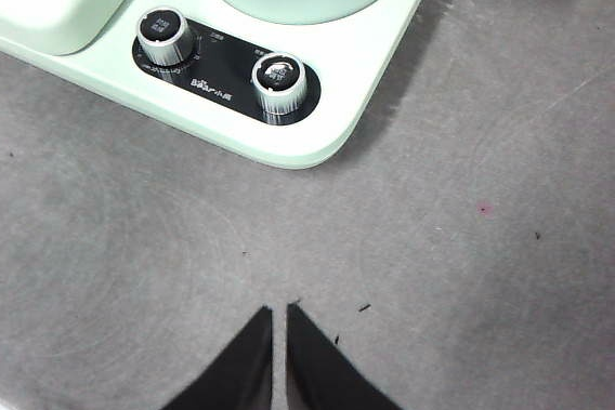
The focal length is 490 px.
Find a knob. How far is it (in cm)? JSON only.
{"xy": [164, 32], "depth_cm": 31.1}
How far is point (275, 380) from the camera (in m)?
0.301
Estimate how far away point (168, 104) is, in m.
0.317
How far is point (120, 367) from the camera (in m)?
0.310
